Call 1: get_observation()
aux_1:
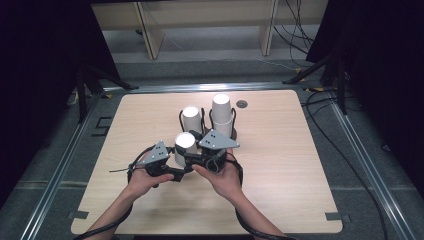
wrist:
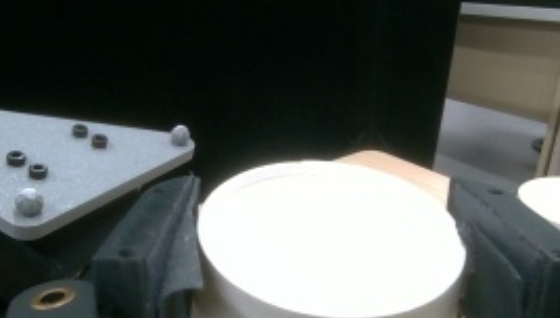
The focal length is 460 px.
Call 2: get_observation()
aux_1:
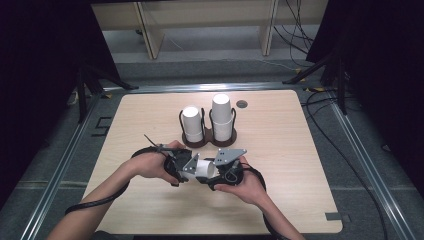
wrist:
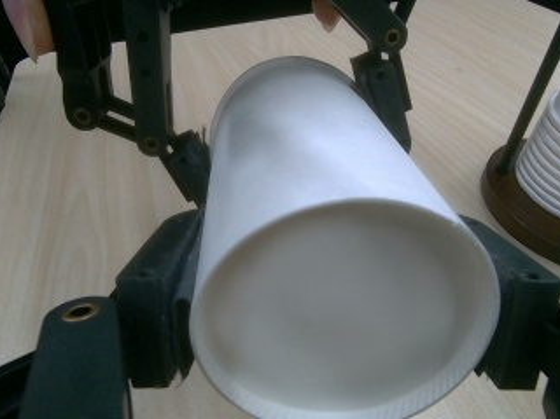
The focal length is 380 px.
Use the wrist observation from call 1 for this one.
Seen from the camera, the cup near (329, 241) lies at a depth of 9 centimeters.
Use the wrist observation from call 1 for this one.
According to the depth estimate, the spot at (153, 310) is 7 centimeters from the camera.
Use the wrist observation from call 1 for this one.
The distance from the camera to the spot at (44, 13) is 80 centimeters.
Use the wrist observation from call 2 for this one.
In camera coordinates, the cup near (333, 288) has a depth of 6 centimeters.
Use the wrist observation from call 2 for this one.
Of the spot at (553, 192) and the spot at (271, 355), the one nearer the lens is the spot at (271, 355).
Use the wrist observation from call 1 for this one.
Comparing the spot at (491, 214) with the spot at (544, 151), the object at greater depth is the spot at (544, 151).
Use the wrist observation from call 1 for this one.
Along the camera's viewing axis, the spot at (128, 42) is 93 centimeters out.
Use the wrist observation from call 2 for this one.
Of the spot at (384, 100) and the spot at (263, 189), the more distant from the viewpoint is the spot at (384, 100).
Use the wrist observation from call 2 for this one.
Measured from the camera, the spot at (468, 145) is 27 centimeters away.
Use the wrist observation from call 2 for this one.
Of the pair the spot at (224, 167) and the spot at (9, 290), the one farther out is the spot at (9, 290).
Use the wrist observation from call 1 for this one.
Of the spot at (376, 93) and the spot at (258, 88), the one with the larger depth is the spot at (376, 93).
